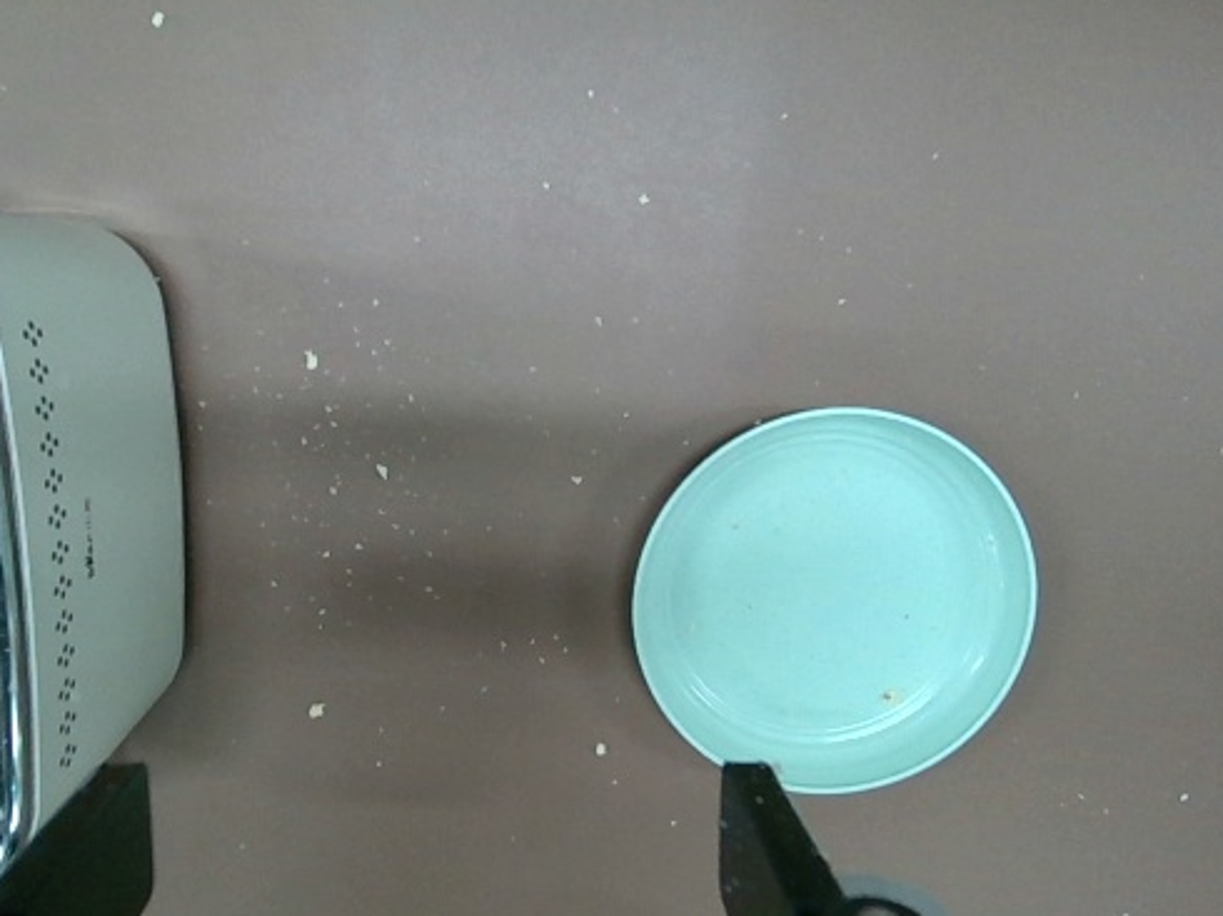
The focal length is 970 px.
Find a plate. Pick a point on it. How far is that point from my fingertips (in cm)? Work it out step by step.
Where the fingertips would meet: pixel (439, 783), depth ~ 16.4 cm
Plate: pixel (832, 612), depth ~ 49.4 cm
Ahead = object depth - fingertip depth = 49.4 - 16.4 = 33.0 cm
Right of the fingertips ~ 18.1 cm
Down from the fingertips ~ 3.8 cm
Distance = sqrt(ahead**2 + right**2 + down**2) = sqrt(33.0**2 + 18.1**2 + 3.8**2) = 37.8 cm
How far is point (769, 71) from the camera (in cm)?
45.8
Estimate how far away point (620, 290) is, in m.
0.47
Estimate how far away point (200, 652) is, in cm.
50.5
